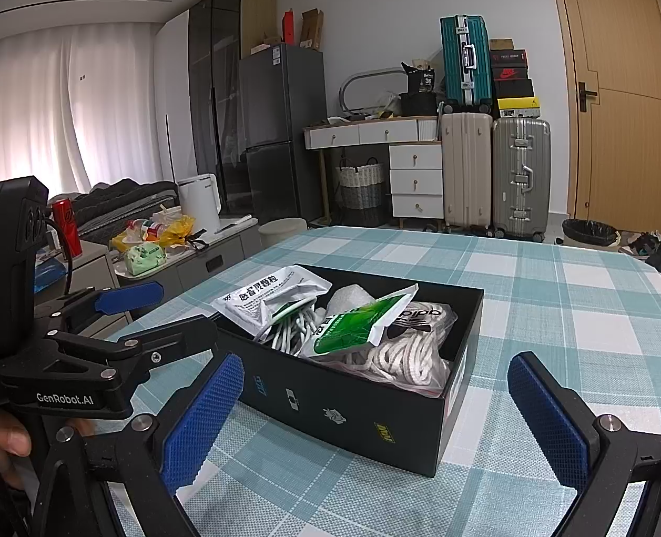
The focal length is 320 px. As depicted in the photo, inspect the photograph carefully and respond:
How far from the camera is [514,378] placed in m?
0.085

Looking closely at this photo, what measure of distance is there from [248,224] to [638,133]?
2.477 meters

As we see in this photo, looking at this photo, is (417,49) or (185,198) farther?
(417,49)

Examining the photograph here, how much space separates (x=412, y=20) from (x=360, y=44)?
462mm

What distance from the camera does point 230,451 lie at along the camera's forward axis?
0.195 metres

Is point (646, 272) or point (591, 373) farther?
point (646, 272)

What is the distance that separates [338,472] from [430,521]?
6.5 centimetres

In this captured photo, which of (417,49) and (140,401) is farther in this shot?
(417,49)

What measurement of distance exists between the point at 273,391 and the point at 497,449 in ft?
0.502

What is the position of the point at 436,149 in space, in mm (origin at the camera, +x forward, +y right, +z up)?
(1763, 615, 714)

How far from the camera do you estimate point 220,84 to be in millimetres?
2439

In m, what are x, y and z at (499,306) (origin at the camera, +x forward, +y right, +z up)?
(0.321, 0.185, -0.043)

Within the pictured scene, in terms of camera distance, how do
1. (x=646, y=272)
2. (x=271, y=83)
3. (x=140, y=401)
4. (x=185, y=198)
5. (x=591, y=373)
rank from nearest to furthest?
(x=591, y=373) → (x=140, y=401) → (x=646, y=272) → (x=185, y=198) → (x=271, y=83)

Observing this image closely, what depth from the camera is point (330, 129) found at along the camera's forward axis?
6.763 feet

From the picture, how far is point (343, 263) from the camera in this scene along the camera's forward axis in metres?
0.496

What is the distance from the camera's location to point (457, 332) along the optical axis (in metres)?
0.239

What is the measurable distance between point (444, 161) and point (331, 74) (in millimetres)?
1309

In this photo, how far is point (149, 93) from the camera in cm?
289.5

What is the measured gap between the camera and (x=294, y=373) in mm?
180

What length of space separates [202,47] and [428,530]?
134.29 inches

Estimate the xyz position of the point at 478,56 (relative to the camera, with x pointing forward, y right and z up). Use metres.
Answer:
(1.424, 0.805, 1.236)

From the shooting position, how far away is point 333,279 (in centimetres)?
29.2

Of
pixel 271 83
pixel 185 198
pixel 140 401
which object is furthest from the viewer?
pixel 271 83
